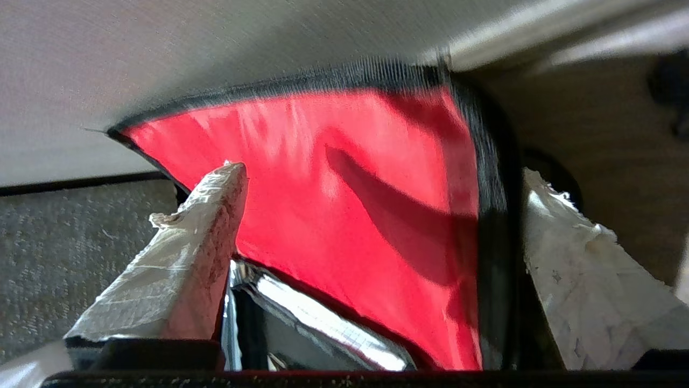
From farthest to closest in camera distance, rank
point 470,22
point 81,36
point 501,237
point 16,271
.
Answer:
1. point 16,271
2. point 470,22
3. point 81,36
4. point 501,237

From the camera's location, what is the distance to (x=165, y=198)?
2.315ft

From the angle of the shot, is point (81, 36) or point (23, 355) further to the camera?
point (23, 355)

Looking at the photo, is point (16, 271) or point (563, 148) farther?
point (16, 271)

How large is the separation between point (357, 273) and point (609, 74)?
218 millimetres

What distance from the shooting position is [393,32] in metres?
0.21

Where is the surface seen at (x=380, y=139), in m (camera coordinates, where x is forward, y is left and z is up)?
(0.149, -0.015, 0.024)

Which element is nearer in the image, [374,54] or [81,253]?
[374,54]

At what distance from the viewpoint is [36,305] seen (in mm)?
566

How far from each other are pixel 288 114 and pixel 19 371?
730 mm

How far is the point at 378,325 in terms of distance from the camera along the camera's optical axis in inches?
9.33

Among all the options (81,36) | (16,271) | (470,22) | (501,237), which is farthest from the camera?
(16,271)

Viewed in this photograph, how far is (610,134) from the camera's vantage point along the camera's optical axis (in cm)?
24.0

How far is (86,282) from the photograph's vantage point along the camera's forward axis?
2.004 feet

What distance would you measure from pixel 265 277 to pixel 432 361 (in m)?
0.19

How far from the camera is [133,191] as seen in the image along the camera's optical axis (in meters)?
0.67

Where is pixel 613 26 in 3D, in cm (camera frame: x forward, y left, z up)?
(21.4, -16.7, 10.5)

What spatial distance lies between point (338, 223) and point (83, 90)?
0.19m

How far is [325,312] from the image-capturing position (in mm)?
276

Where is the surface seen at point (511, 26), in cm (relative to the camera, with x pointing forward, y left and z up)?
(22.0, -10.6, 10.8)

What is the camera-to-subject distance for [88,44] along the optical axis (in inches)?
6.68

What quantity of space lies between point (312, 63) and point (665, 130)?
235 mm

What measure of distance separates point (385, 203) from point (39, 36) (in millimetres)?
176
